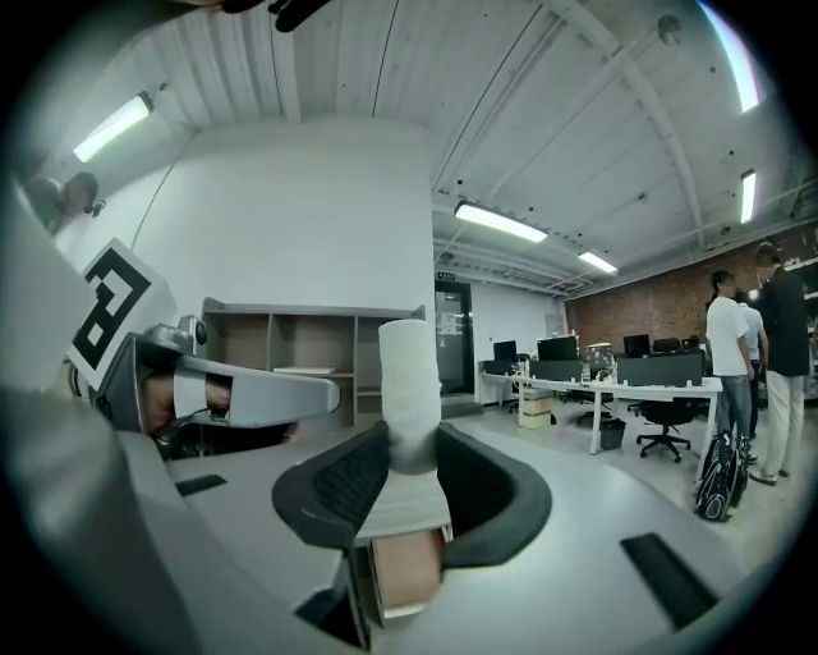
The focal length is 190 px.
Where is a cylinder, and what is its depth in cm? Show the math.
Pixel: (409, 378)
Endpoints: (382, 398), (440, 395)
Apparent size = √((440 − 382)² + (398 − 395)²) = 58 px
Actual size ≈ 3.2 cm
Distance from the camera = focal length × actual size / apparent size = 190 × 3.2 / 58 = 10.5 cm
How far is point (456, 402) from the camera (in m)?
3.717
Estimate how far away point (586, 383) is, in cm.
166.3
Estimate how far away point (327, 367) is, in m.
0.732
